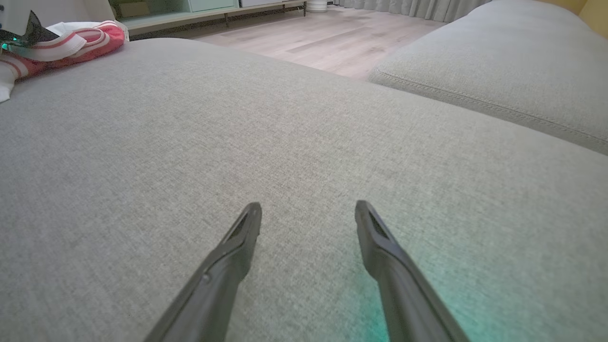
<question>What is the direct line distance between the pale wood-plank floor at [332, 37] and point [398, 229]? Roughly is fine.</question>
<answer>2249 millimetres</answer>
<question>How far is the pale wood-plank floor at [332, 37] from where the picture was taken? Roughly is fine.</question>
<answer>1941 millimetres</answer>
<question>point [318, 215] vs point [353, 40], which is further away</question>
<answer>Point [353, 40]</answer>
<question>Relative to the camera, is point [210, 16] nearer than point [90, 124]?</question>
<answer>No</answer>
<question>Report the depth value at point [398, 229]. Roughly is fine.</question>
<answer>113 millimetres</answer>
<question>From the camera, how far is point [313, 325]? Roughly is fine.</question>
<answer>85 millimetres</answer>
